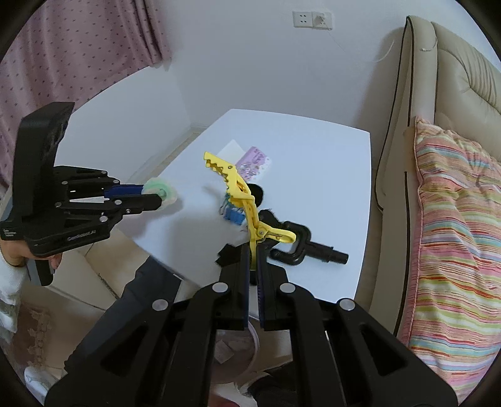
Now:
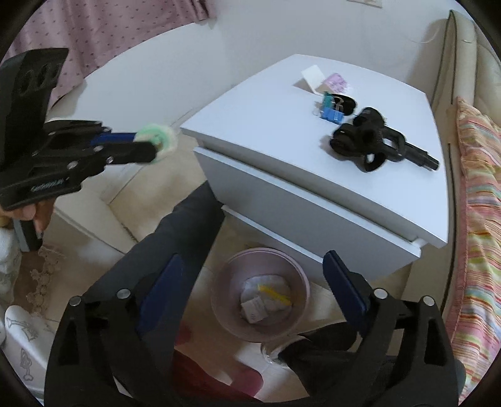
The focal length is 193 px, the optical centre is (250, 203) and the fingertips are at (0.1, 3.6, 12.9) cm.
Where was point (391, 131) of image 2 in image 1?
[294, 226]
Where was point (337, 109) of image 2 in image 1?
[238, 208]
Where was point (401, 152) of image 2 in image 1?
[298, 254]
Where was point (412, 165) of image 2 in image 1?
[317, 262]
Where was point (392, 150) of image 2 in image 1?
[287, 256]
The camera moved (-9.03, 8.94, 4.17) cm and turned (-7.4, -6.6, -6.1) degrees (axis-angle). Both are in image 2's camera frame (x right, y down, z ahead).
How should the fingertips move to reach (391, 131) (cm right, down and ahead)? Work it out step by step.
In image 1: (294, 226)
Lens distortion: too large to triangulate
Depth by eye ≈ 16.8 cm
Right of the camera ≈ 16.4 cm
Down from the camera ≈ -8.3 cm
Offset = (right, down, depth) - fingertips = (16.4, -8.3, 16.8) - (0.1, 3.6, 12.9) = (16.3, -11.9, 3.9) cm
Between the fingers? no
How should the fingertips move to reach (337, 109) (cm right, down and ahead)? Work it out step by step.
In image 1: (238, 208)
Lens distortion: too large to triangulate
Depth by eye ≈ 19.7 cm
Right of the camera ≈ 10.6 cm
Down from the camera ≈ -11.4 cm
Offset = (right, down, depth) - fingertips = (10.6, -11.4, 19.7) - (0.1, 3.6, 12.9) = (10.5, -15.0, 6.8) cm
Between the fingers? no
